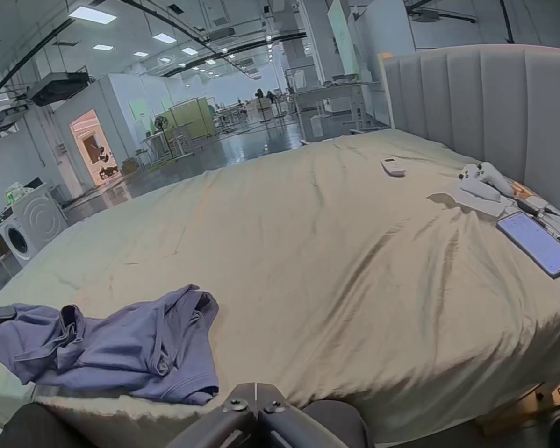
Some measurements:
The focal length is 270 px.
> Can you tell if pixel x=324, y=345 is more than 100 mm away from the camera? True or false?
true
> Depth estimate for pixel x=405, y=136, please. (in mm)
Pixel x=405, y=136 sits about 1004 mm away.
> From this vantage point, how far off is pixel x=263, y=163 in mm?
Pixel x=263, y=163 sits about 1077 mm away.
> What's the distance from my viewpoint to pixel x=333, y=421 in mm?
Approximately 196 mm.
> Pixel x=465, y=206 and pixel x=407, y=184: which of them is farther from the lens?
Farther: pixel x=407, y=184
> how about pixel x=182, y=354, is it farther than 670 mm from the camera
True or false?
false
